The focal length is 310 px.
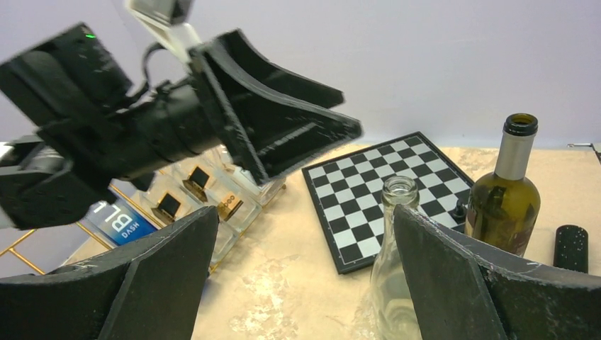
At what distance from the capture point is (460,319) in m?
0.08

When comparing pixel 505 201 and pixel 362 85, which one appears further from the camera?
pixel 362 85

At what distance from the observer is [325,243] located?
0.60 metres

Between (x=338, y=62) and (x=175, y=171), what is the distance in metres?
0.45

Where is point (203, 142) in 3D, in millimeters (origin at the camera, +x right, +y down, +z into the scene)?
(-81, -25, 242)

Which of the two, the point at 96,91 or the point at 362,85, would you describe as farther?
the point at 362,85

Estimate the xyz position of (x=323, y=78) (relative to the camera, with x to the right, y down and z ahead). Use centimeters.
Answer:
(4.3, -24.4, 77.9)

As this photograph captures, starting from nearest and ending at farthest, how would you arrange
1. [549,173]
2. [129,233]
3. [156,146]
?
[156,146] < [129,233] < [549,173]

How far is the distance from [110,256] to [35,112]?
0.580 ft

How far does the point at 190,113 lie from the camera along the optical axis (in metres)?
0.23

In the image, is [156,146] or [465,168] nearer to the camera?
[156,146]

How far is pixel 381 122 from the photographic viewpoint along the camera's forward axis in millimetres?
807

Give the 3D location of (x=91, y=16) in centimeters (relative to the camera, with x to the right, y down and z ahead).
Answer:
(-57.7, -42.3, 81.4)

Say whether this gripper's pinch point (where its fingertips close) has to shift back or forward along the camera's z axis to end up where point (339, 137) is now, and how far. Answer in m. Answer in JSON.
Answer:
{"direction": "forward", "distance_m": 0.074}

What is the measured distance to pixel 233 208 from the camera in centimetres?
63.3

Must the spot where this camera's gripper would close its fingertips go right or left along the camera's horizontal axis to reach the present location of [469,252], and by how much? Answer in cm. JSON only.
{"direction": "right", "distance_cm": 4.7}

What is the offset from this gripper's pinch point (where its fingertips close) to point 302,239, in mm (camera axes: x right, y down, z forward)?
(-5, 107, 478)

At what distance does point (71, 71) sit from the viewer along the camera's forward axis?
0.20 metres

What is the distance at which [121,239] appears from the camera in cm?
51.4

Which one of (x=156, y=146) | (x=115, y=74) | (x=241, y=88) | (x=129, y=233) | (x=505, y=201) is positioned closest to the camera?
(x=241, y=88)

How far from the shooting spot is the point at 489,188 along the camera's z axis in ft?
1.17

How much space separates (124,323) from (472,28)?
28.22 inches

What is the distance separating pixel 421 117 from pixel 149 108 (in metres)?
0.66

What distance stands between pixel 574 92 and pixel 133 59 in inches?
44.43

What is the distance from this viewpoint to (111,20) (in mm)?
863

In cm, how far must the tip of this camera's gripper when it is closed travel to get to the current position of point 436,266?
6.7

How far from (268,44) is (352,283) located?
23.50 inches
